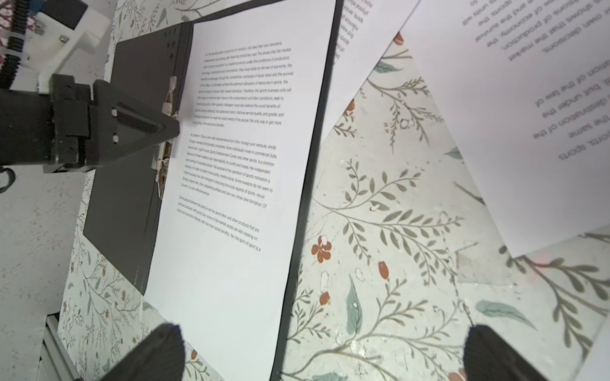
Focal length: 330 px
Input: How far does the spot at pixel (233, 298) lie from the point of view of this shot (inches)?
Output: About 11.1 inches
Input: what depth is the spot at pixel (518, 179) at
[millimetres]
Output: About 146 millimetres
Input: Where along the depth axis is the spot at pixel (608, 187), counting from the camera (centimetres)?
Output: About 12.4 centimetres
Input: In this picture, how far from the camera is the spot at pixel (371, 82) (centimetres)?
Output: About 20.5 centimetres
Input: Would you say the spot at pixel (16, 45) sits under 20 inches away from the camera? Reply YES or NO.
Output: YES
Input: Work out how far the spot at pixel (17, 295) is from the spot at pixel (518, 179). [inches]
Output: About 31.8 inches
